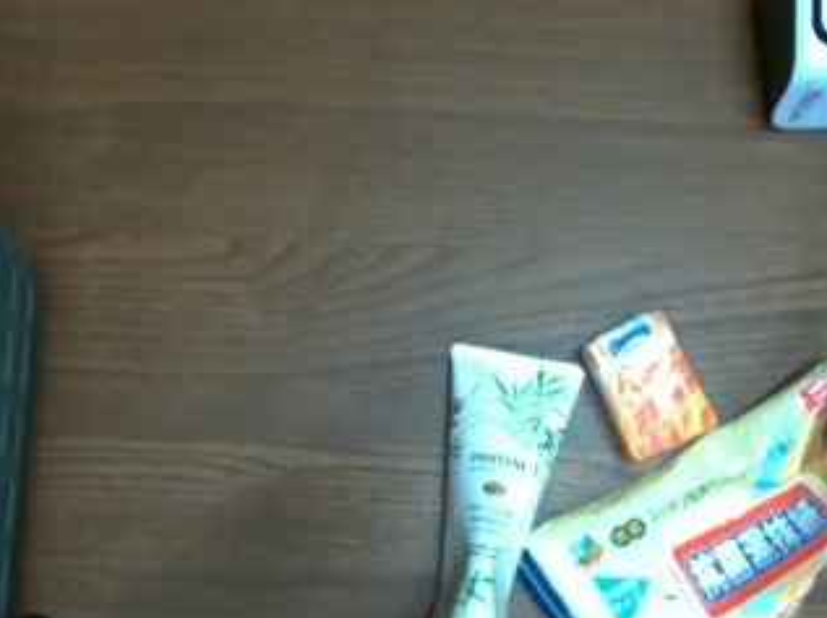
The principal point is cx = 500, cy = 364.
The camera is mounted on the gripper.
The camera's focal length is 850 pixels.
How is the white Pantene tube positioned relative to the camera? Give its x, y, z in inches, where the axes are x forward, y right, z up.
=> (18.9, 0.2, -0.5)
